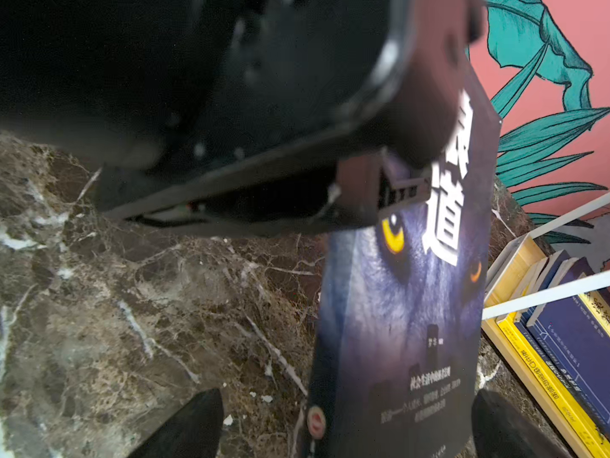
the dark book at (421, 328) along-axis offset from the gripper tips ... 0.043 m
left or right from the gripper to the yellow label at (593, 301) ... Right
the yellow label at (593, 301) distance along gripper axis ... 0.217 m
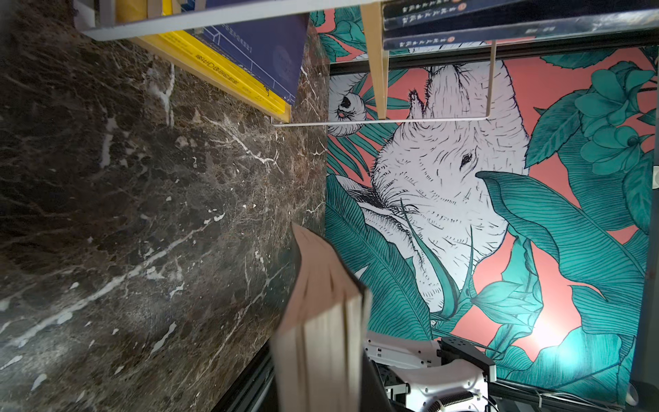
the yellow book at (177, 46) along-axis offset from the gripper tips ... 0.169 m
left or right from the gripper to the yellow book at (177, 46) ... Left
